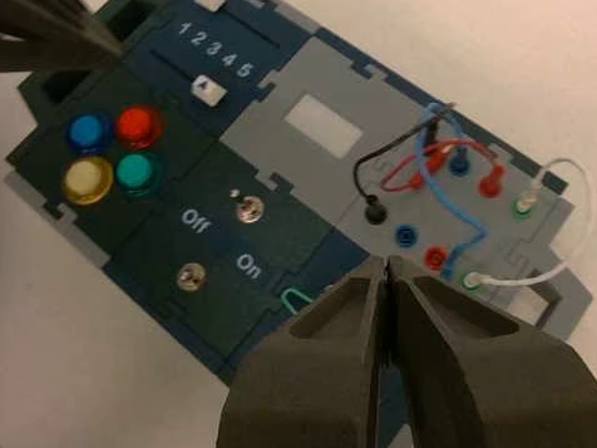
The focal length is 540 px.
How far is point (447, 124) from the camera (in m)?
0.344
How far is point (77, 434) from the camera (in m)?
0.373
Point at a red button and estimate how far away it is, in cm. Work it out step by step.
Pixel: (139, 119)
Edges: (116, 127), (161, 127)
Span in pixels = 161 − 116 = 45 px
True span ≈ 2.9 cm
Distance = focal length × true span / span in pixels = 540 × 2.9 / 45 = 34.8 cm
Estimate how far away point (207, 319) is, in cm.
31.1
